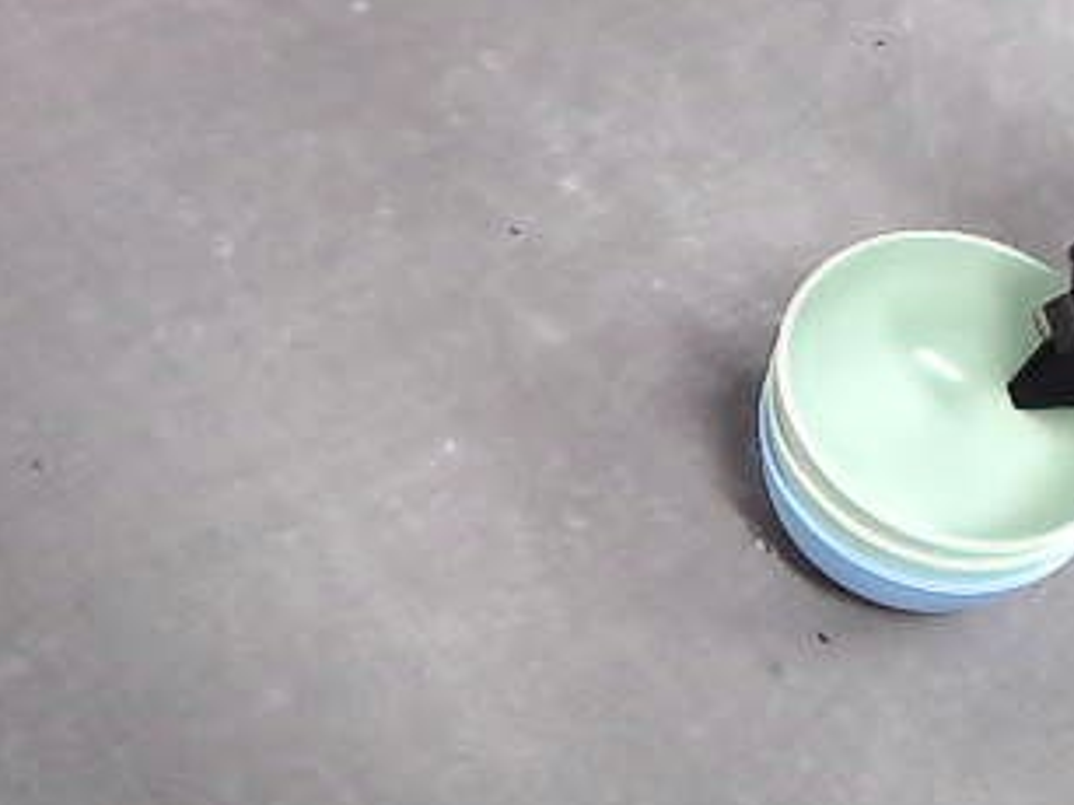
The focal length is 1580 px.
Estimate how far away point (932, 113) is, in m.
0.795
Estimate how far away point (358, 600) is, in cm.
60.9
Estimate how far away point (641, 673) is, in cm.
60.3
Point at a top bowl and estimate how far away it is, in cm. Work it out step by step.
Location: (907, 334)
Edge pixels: (858, 242), (1035, 547)
Span in the image = sqrt((1035 - 858)**2 + (547 - 242)**2) = 353 px
Actual span ~ 14.0 cm
Depth = focal length * actual span / span in the image = 1580 * 14.0 / 353 = 62.7 cm
